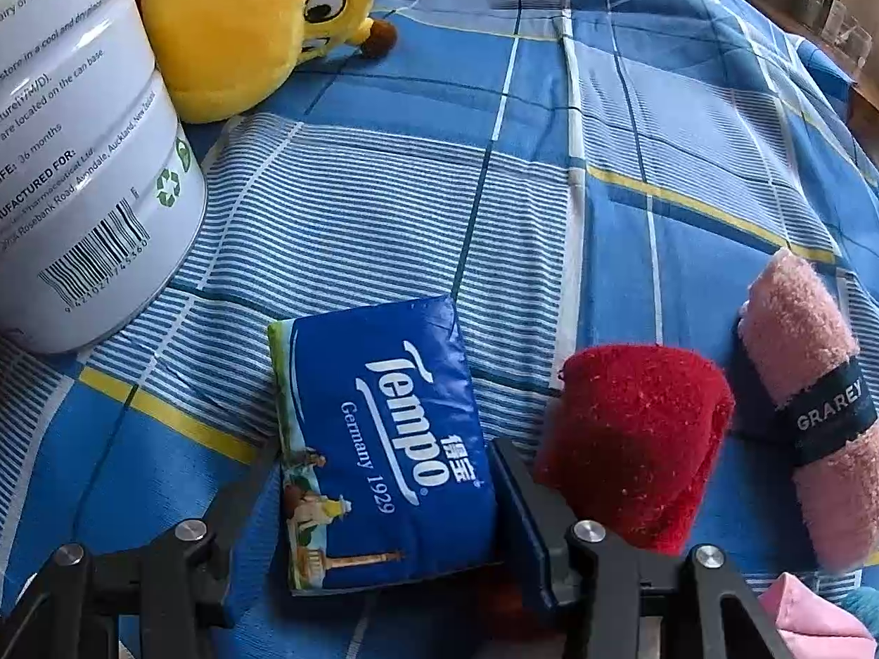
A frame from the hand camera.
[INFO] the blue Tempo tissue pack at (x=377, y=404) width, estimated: 5 cm
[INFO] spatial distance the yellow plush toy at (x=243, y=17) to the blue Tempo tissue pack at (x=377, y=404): 16 cm
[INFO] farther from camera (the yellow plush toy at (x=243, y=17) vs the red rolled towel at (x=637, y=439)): the yellow plush toy
